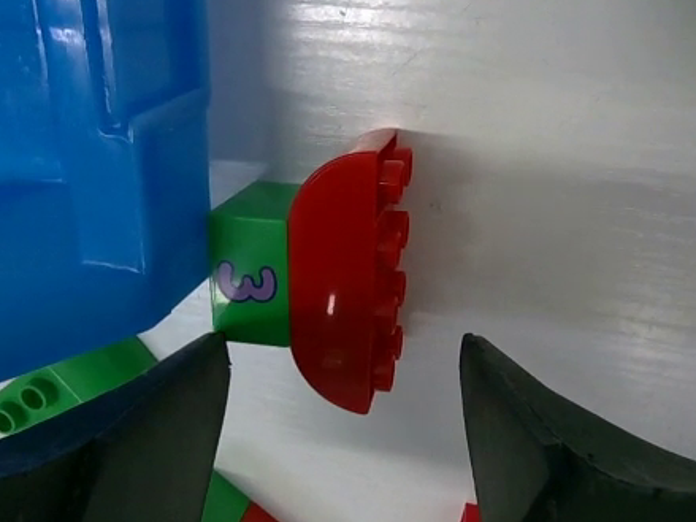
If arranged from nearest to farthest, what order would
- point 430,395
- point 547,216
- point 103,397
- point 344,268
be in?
1. point 103,397
2. point 344,268
3. point 547,216
4. point 430,395

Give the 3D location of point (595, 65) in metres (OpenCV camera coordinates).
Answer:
(0.057, -0.045, 0.141)

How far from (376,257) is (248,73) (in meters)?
0.062

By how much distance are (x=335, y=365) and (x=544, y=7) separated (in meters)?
0.094

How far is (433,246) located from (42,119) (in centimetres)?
11.3

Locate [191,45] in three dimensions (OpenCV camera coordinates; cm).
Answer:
(-3.3, -4.5, 13.1)

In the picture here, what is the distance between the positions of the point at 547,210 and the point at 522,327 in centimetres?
3.3

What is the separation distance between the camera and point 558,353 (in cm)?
16.7

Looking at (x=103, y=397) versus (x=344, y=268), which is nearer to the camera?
(x=103, y=397)

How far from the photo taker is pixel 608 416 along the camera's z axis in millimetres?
170

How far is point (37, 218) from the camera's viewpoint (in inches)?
5.77

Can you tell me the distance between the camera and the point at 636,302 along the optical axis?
0.158 meters

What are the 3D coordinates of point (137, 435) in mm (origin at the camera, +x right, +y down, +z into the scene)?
(-31, 26, 92)

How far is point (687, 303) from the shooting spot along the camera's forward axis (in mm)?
155

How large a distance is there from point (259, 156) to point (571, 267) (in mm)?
86

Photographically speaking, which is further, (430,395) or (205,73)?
(430,395)

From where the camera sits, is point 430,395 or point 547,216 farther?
point 430,395

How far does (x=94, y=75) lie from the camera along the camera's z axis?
110 mm

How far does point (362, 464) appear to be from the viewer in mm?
193

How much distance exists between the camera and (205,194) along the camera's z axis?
14.1cm

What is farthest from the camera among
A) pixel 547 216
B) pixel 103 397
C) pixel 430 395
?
pixel 430 395

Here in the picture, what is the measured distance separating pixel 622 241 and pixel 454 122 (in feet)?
0.169

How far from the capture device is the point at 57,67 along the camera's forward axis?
0.110 meters
